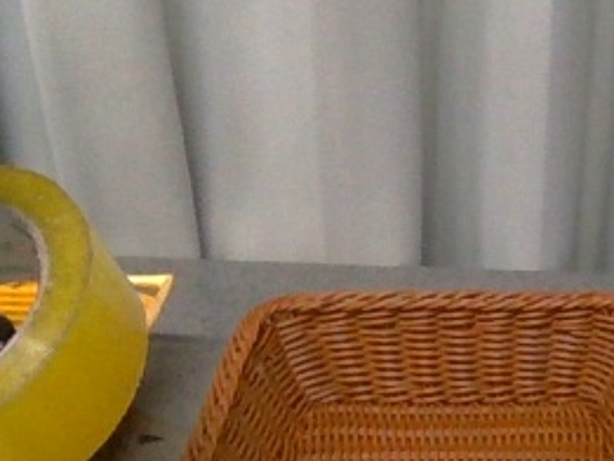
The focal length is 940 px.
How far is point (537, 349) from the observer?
1.738 feet

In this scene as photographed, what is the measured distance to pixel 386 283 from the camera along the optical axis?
2.303 ft

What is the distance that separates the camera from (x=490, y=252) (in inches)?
28.30

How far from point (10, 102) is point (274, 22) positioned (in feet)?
0.71

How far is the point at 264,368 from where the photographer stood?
52.6 cm

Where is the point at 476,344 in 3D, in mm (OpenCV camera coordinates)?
(99, 67, 535)

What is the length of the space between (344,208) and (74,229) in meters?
0.40

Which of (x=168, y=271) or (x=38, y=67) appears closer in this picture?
(x=38, y=67)

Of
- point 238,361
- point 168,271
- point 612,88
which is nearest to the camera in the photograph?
point 238,361

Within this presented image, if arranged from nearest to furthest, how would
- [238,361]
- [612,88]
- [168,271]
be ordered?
[238,361], [612,88], [168,271]

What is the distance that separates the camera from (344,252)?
0.73 metres

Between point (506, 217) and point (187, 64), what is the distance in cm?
25.8

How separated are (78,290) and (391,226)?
1.410ft

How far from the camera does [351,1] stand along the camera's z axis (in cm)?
63.6

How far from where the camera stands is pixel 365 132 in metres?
0.68

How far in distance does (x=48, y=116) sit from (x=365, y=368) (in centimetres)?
31.2

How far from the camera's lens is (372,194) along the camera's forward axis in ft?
2.30

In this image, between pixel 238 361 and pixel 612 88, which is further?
pixel 612 88

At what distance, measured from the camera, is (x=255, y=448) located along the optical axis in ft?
1.58

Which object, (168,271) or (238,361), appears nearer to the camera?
(238,361)

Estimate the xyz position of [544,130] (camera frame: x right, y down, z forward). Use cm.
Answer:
(16.8, -7.1, 65.3)

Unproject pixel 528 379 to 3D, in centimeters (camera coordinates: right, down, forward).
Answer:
(12.9, 8.8, 53.3)

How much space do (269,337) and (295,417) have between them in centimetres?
4.8
